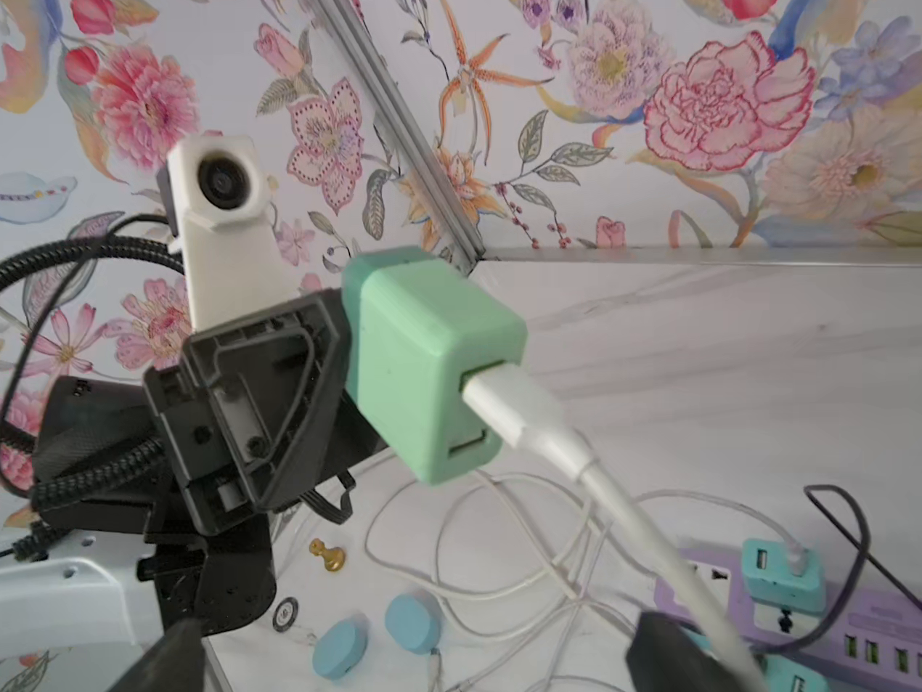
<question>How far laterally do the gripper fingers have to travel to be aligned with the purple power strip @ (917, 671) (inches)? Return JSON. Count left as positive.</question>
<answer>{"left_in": -12}</answer>
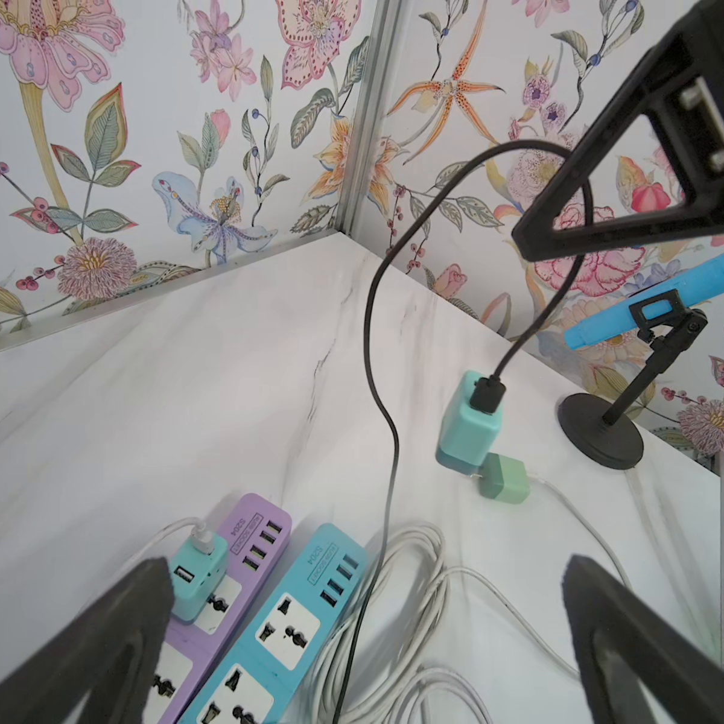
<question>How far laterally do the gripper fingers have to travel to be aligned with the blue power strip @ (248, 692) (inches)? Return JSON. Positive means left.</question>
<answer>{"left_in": 3}</answer>
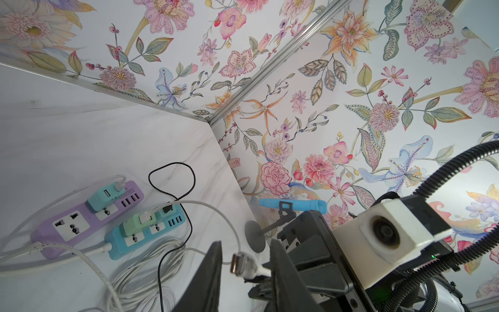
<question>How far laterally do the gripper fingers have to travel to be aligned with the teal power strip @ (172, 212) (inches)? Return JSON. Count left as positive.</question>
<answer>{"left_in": 6}</answer>
